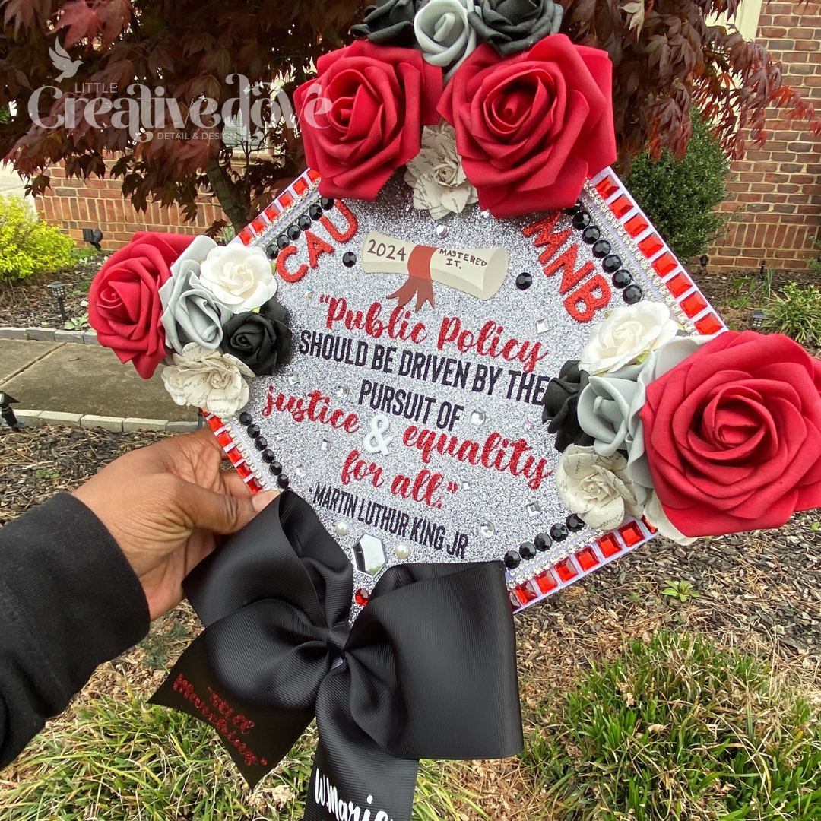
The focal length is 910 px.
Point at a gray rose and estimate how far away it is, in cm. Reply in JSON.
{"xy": [626, 404], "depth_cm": 38.2}
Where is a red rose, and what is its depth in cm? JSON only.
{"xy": [533, 123], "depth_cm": 39.6}
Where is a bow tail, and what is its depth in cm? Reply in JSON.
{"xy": [227, 711], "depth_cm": 48.4}
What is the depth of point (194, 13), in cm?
71.4
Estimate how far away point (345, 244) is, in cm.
47.7
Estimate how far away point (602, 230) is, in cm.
41.5
